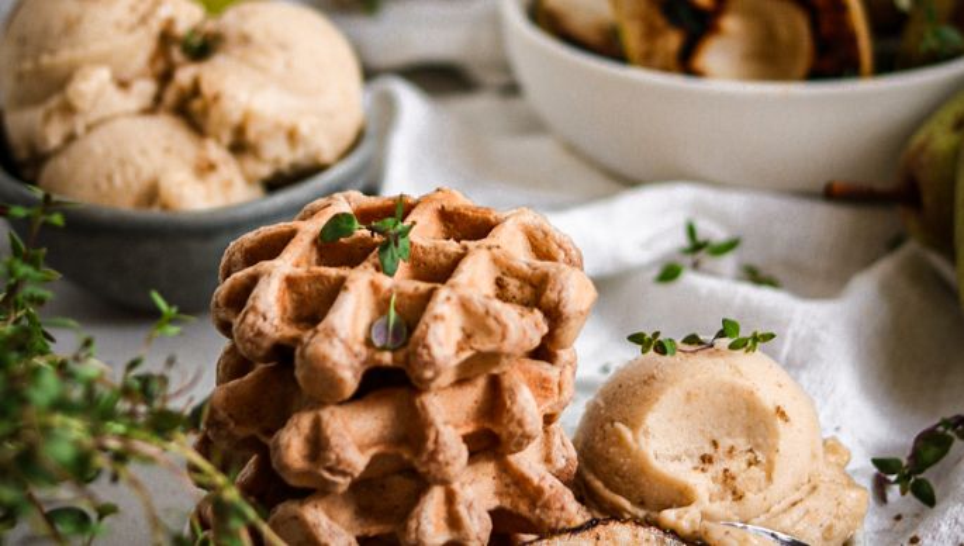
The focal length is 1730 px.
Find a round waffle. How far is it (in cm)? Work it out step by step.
Position in the image: (435, 291)
Endpoints: (213, 303), (590, 283)
Apparent size = sqrt((590 - 213)^2 + (303 - 283)^2) = 378 px
True size: about 8.5 cm
Distance = focal length * true size / apparent size = 1730 * 8.5 / 378 = 38.9 cm
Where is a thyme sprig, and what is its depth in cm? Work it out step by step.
Position in the image: (387, 259)
Endpoints: (372, 224), (397, 348)
Apparent size = sqrt((397 - 372)^2 + (348 - 224)^2) = 126 px
True size: about 2.9 cm
Distance = focal length * true size / apparent size = 1730 * 2.9 / 126 = 39.8 cm
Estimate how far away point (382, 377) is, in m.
0.40
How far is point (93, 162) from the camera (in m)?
0.59
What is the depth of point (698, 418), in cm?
44.5
